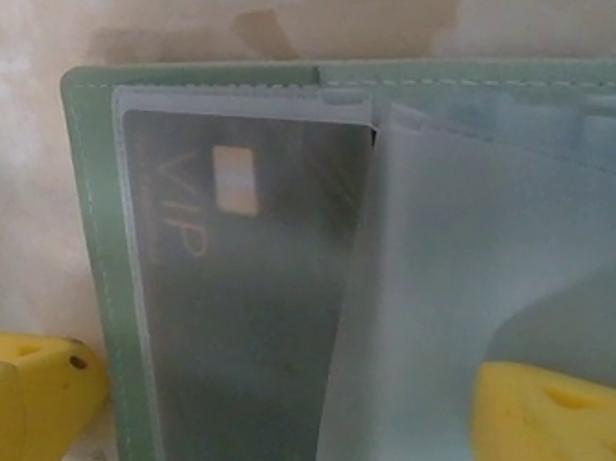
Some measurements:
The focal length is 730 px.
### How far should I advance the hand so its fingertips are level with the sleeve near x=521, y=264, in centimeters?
about 0.6 centimeters

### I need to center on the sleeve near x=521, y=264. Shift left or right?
right

